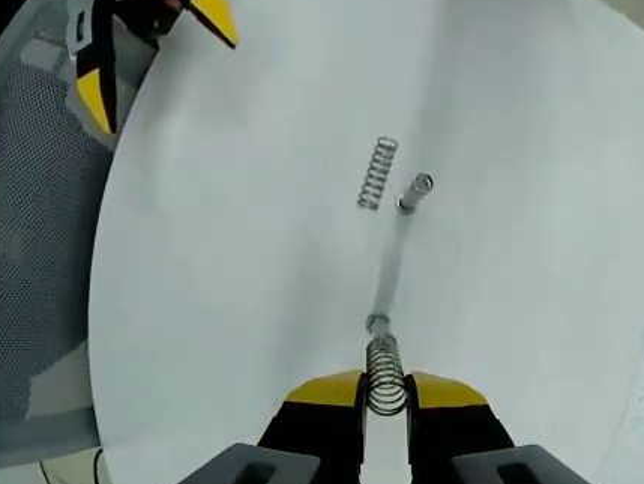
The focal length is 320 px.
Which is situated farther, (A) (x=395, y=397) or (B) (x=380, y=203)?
(B) (x=380, y=203)

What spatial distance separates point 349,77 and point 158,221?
0.195 meters

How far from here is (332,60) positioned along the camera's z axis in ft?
0.781

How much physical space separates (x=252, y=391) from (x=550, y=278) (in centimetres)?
25.3

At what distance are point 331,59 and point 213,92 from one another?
4.12 inches

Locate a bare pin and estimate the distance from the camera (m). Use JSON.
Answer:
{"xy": [413, 191], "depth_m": 0.173}

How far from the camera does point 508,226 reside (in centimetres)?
21.5

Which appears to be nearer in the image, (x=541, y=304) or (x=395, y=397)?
(x=395, y=397)

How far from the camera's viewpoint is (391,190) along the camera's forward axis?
22.5 centimetres

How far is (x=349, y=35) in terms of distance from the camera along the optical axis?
0.785 ft

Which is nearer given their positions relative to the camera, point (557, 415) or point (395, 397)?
point (395, 397)

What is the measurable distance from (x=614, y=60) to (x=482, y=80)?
0.224 metres

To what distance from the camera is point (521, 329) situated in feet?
0.680

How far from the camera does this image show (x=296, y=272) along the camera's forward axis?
0.744ft

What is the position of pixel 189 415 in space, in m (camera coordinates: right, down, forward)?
(-0.119, 0.145, 0.227)

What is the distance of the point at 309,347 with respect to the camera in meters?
0.222

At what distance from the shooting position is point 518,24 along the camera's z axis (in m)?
0.226

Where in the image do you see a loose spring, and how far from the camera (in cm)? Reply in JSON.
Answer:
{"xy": [379, 170], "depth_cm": 22.6}

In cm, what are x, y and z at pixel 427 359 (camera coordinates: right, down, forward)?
(7.4, 8.7, 21.3)
